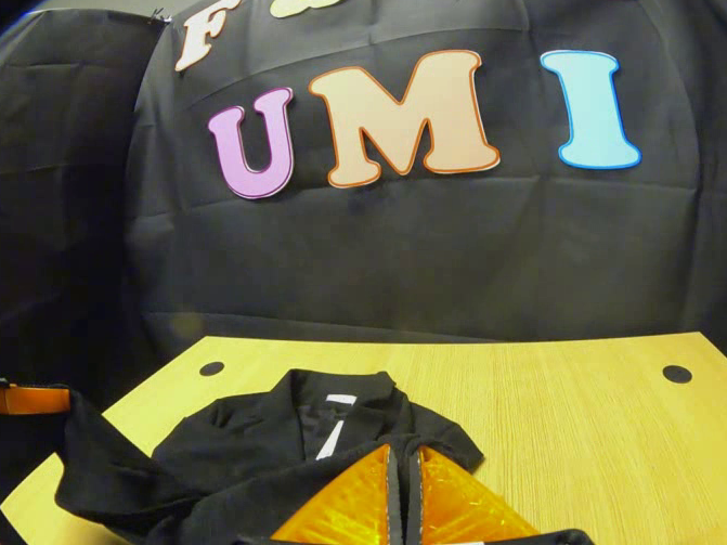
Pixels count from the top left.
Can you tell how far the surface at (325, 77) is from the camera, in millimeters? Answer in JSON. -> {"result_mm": 710}
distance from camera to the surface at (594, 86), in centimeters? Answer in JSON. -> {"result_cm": 50.3}
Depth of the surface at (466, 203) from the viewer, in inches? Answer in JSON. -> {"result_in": 26.7}
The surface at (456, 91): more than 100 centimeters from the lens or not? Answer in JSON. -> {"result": false}
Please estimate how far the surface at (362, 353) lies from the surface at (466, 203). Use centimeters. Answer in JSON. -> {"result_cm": 38.8}
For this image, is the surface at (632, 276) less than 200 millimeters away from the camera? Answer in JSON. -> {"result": false}
